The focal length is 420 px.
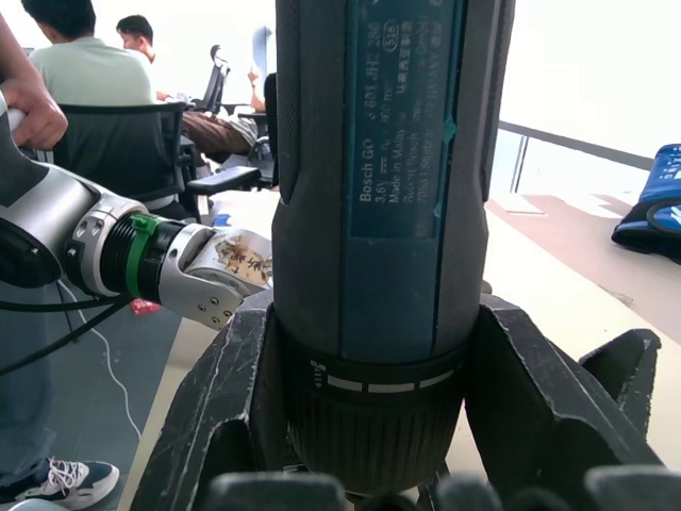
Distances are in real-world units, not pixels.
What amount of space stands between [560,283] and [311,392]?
0.406m

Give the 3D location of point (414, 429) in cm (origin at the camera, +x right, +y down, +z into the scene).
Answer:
(1.3, 3.2, 7.6)

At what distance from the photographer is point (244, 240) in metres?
0.264

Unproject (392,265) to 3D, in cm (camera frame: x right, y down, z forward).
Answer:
(0.8, 0.2, 6.3)

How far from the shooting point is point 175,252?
25.6 cm

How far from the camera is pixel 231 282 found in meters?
0.250

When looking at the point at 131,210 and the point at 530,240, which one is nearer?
the point at 131,210

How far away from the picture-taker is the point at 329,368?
71 millimetres

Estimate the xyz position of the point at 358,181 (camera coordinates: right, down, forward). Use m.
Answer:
(0.002, -0.010, 0.061)

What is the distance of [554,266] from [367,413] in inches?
17.36

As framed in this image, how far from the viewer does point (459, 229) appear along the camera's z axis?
65mm

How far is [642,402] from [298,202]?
7.5 centimetres

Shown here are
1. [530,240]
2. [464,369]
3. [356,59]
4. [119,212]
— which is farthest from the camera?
[530,240]

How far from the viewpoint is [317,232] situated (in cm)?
6.5

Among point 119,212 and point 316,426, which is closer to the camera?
point 316,426

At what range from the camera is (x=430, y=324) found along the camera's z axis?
0.068 m

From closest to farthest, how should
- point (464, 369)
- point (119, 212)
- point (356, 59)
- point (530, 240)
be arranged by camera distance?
point (356, 59) < point (464, 369) < point (119, 212) < point (530, 240)

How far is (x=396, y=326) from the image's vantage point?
6.6 cm

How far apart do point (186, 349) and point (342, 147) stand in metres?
0.269

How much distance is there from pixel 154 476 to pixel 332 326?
0.031 m

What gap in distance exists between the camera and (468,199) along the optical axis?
6.4 cm

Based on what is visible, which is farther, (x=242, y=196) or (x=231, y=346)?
(x=242, y=196)
